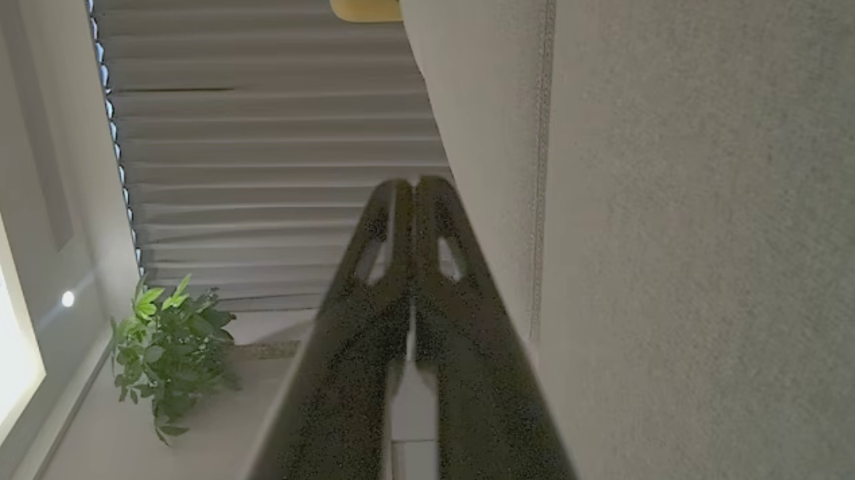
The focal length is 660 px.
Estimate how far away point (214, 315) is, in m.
3.60
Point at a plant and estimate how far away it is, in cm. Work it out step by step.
Location: (170, 339)
Opposite edges: (121, 393), (220, 309)
Apparent size = sqrt((220 - 121)^2 + (393 - 309)^2) = 130 px
Real size ≈ 66.2 cm
Distance from the camera = focal length * real size / apparent size = 660 * 66.2 / 130 = 336.1 cm
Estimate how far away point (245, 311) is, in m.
4.45
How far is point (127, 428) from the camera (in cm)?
349.8
